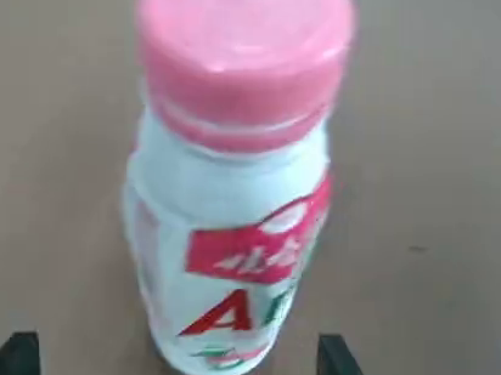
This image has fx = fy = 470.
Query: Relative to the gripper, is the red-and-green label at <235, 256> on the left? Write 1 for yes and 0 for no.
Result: 0
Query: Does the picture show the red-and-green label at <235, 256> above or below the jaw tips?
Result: above
